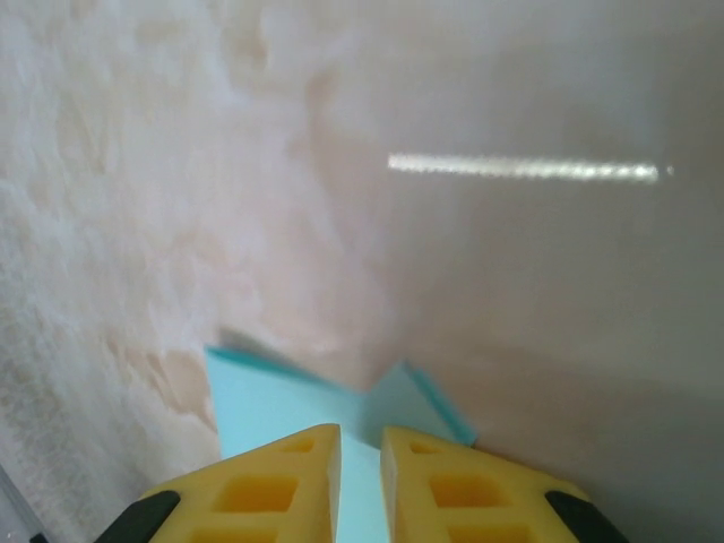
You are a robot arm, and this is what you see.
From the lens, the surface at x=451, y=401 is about 3.2 inches away.
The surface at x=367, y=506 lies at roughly 4.1 inches from the camera.
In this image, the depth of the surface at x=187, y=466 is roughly 6.5 inches.
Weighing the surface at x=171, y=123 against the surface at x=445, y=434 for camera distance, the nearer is the surface at x=445, y=434.
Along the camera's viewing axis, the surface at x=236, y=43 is 3.6 inches out.
